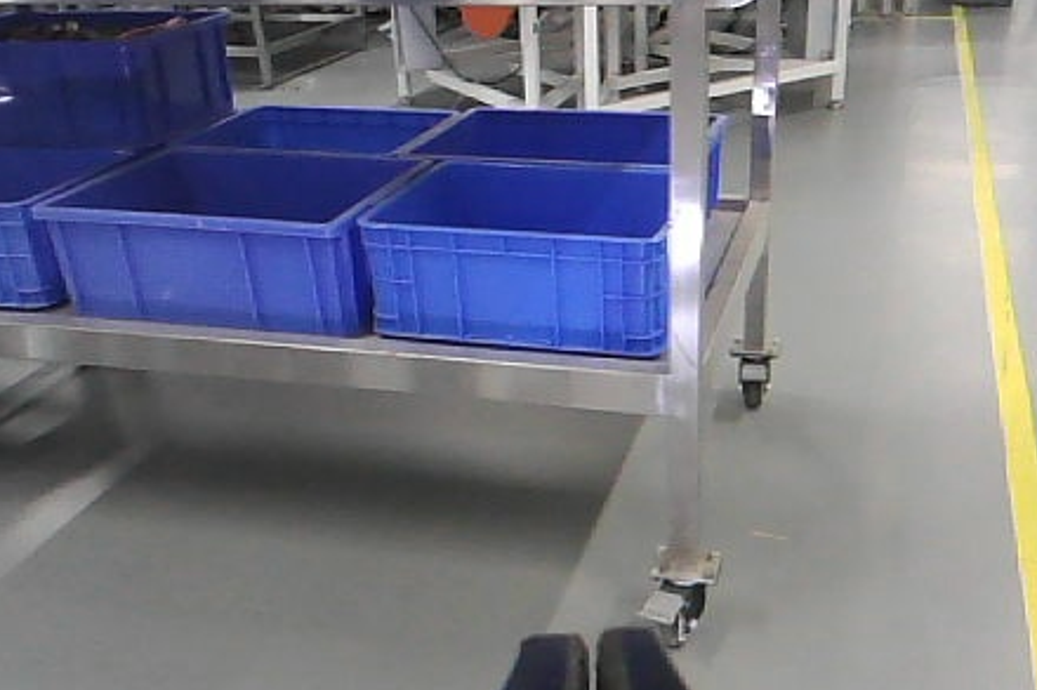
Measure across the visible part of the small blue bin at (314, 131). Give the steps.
Actual span: about 39.6 cm
Endpoints: (208, 131), (430, 131)
Apparent span = 430 - 208 = 222 px
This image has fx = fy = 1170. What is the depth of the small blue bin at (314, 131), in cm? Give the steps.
Distance from the camera = focal length * actual span / apparent span = 1170 * 39.6 / 222 = 208.7 cm
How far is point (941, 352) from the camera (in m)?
2.447
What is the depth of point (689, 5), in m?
1.250
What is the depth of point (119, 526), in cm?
195.5
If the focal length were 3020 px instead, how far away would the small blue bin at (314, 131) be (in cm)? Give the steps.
Distance from the camera = focal length * actual span / apparent span = 3020 * 39.6 / 222 = 538.7 cm
